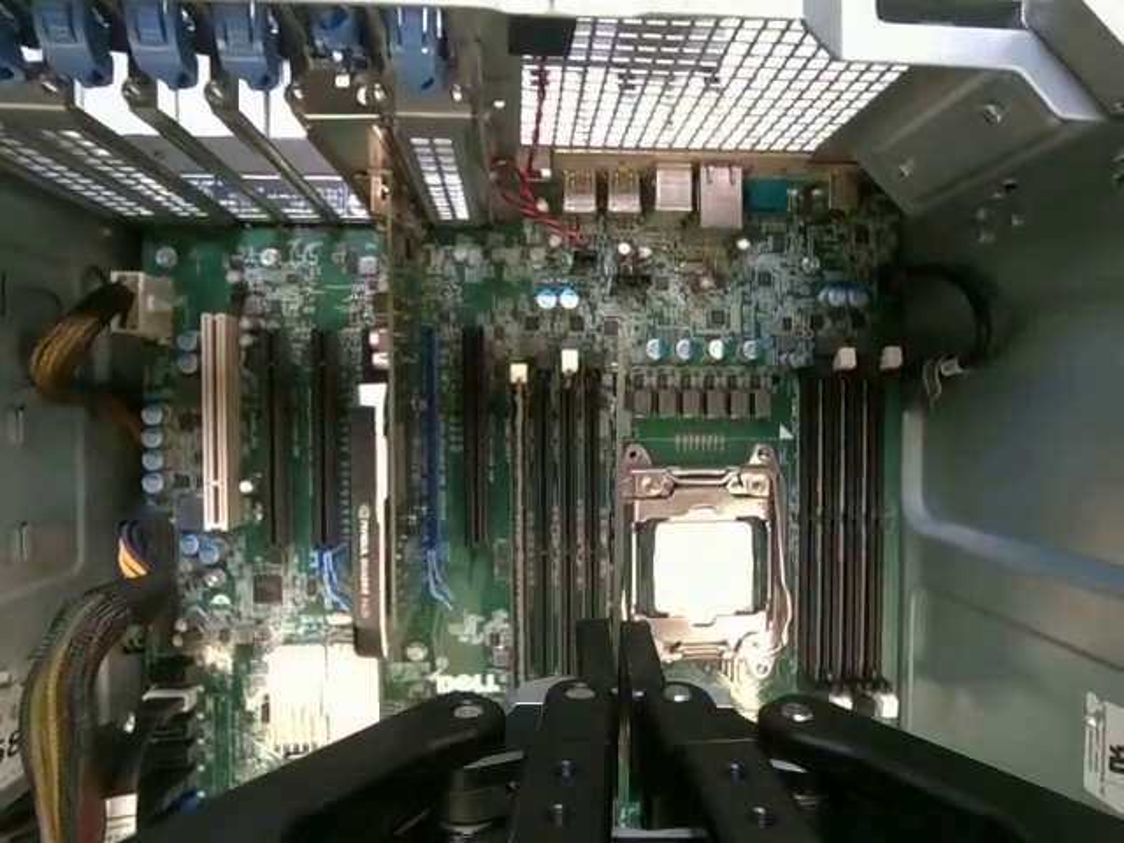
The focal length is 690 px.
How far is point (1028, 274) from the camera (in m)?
0.23
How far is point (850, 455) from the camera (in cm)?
30.0
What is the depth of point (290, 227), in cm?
28.5
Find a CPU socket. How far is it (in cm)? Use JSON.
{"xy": [708, 587], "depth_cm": 29.2}
